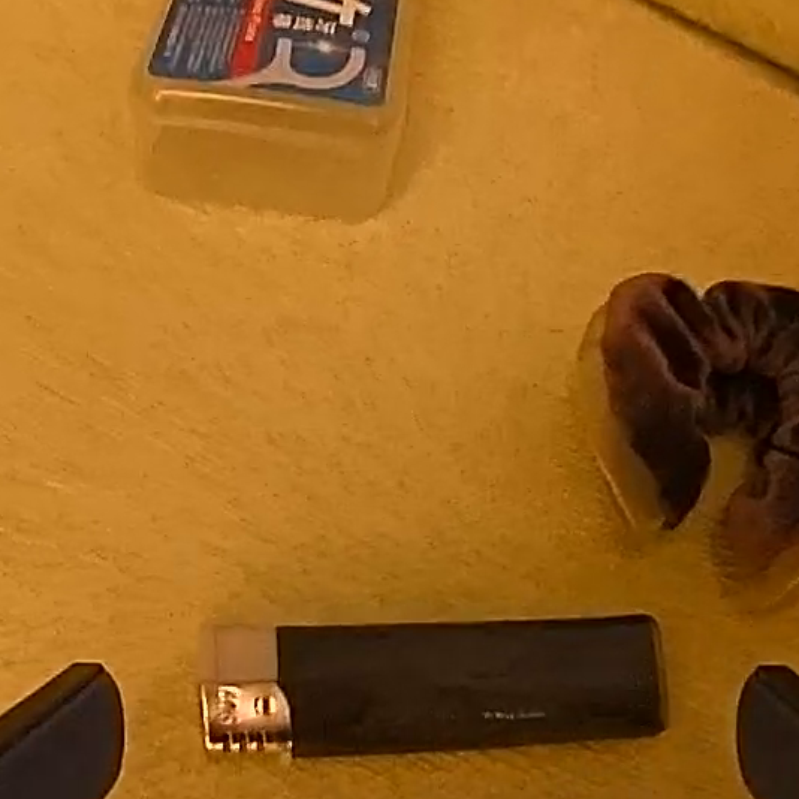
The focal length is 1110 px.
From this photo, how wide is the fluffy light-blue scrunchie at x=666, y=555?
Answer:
No fluffy light-blue scrunchie in view.
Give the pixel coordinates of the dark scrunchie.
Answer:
x=739, y=416
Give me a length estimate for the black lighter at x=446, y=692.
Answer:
Approx. 8.1 cm.
